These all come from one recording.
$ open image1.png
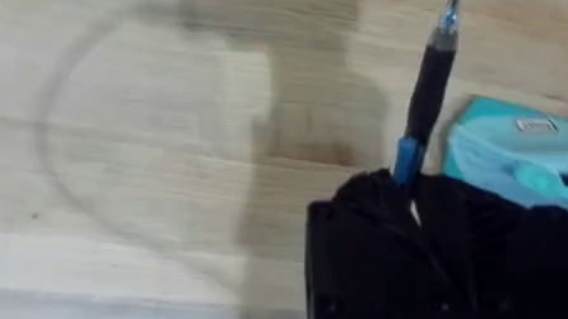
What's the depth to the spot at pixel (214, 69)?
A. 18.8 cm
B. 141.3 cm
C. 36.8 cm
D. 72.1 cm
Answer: C
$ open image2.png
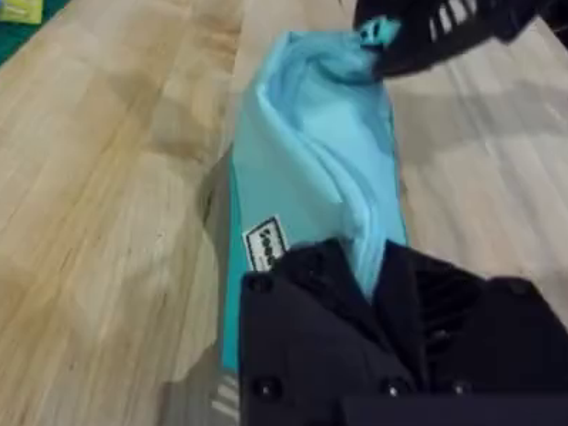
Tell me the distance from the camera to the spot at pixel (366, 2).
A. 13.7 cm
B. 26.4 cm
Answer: B
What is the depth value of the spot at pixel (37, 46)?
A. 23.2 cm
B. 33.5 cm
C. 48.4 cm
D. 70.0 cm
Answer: B
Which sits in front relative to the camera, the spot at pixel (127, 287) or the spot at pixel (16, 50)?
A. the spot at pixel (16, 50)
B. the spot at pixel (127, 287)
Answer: B
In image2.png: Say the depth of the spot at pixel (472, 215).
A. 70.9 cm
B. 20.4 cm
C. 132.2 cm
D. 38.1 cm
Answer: D
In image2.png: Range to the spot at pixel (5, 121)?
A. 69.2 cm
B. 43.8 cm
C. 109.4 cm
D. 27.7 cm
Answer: D
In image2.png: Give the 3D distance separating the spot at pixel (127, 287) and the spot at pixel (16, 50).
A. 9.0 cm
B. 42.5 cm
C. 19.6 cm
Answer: C
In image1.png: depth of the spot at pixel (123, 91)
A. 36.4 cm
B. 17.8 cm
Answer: A
